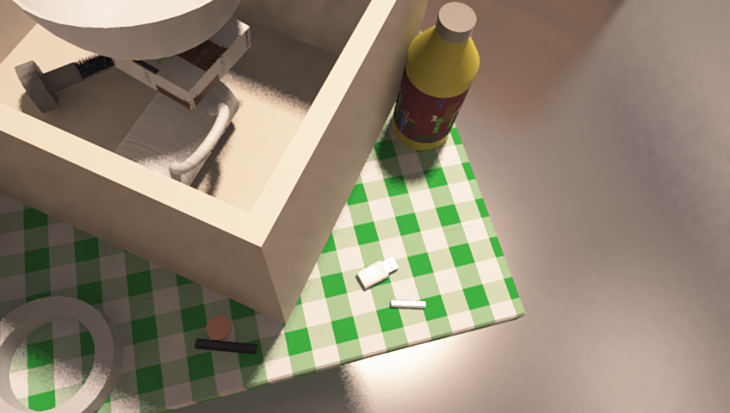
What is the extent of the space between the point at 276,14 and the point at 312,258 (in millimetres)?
278

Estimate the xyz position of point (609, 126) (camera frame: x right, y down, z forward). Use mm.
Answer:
(625, -205, 1335)

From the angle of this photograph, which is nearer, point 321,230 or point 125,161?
point 125,161

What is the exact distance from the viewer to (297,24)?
56.2 centimetres

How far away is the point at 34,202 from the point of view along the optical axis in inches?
17.98

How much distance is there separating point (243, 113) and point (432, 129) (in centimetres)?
19.6

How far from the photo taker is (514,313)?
48.7cm

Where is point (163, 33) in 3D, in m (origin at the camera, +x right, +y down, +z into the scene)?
(-0.139, -0.119, 0.361)

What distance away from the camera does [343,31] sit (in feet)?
1.776

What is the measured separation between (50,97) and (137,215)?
0.853ft

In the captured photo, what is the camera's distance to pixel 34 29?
560 millimetres

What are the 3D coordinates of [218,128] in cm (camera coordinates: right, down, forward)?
(-12.4, -6.6, 44.1)

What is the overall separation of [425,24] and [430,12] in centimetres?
4.6

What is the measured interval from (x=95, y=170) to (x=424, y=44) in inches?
10.89

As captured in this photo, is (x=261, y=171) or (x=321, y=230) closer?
(x=321, y=230)

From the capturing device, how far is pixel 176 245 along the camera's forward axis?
35.6 centimetres

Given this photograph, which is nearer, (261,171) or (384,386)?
(261,171)

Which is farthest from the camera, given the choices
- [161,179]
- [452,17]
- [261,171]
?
[261,171]

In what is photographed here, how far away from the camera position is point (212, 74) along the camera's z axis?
45.6 centimetres

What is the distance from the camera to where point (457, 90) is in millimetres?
452

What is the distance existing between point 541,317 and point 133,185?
3.355 feet

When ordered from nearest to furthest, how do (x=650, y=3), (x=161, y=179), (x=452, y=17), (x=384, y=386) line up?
(x=161, y=179) < (x=452, y=17) < (x=384, y=386) < (x=650, y=3)

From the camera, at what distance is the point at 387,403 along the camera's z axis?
103.5 centimetres
